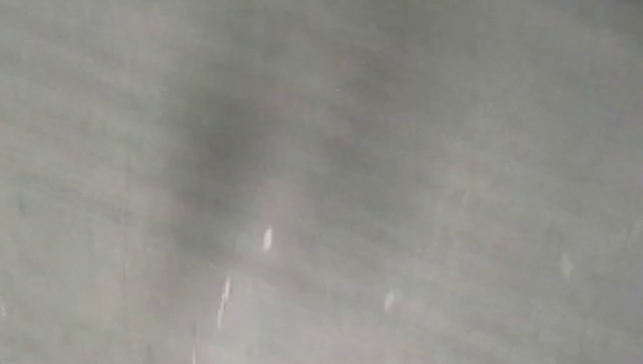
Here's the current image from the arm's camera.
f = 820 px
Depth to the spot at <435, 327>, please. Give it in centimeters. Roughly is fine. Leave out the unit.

27

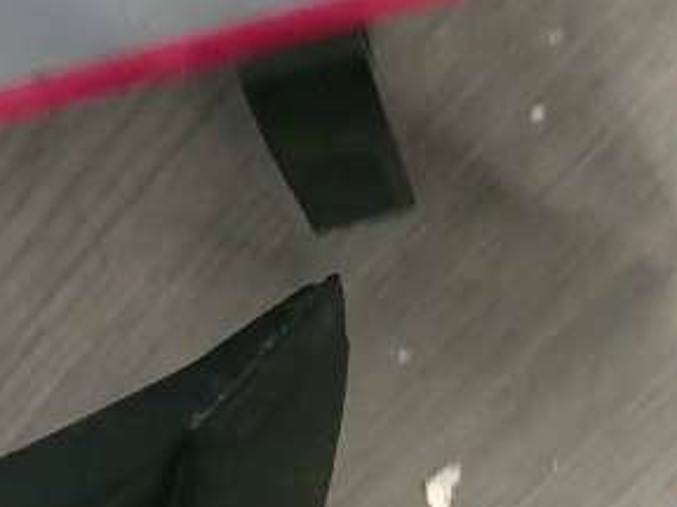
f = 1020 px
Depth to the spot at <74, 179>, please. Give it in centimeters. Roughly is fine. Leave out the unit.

15

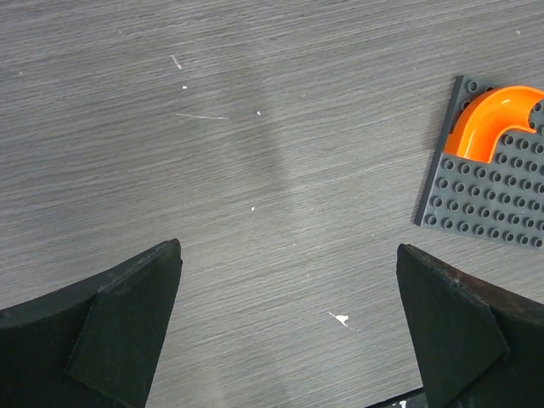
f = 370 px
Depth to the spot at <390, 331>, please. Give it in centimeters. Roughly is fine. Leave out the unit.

33

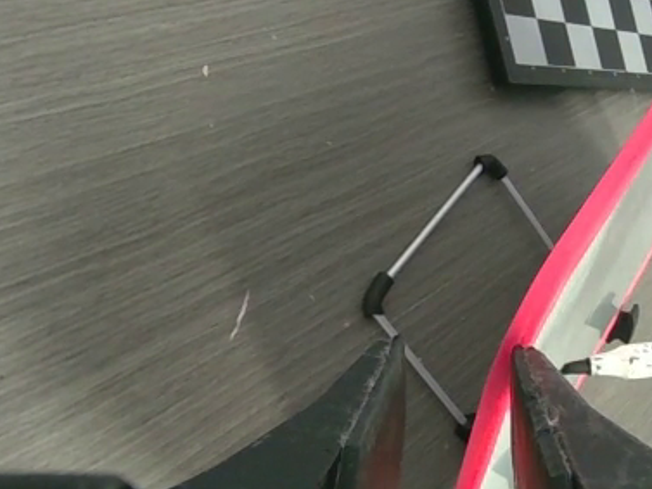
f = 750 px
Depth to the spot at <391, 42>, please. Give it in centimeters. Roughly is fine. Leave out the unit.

47

